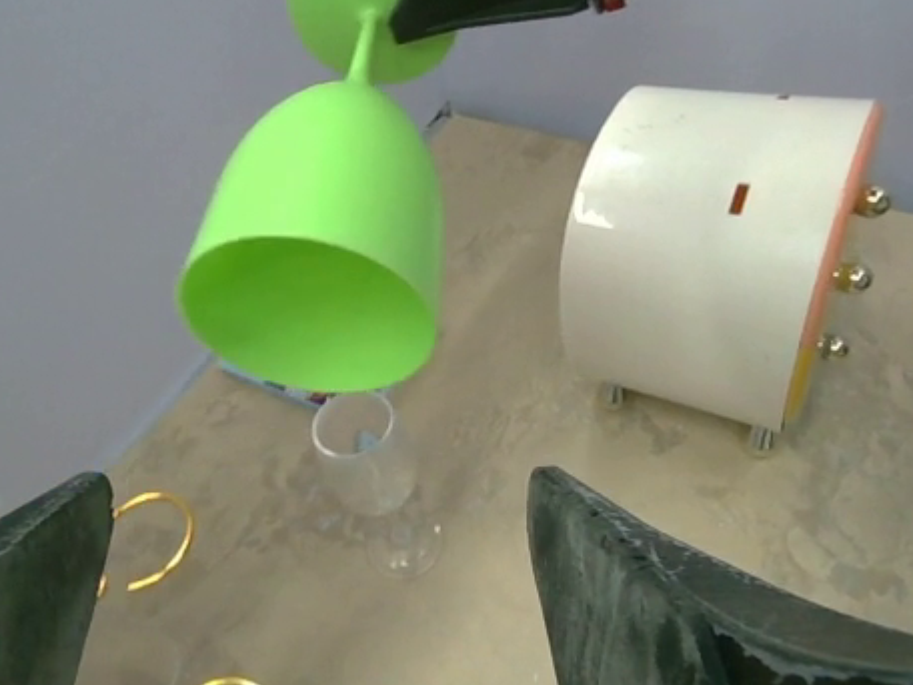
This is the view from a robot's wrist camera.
From the image, the width of the white cylindrical container is estimated at 17.1 cm.
Of the white cylindrical container and the stem at (361,67), the more remote from the camera is the white cylindrical container.
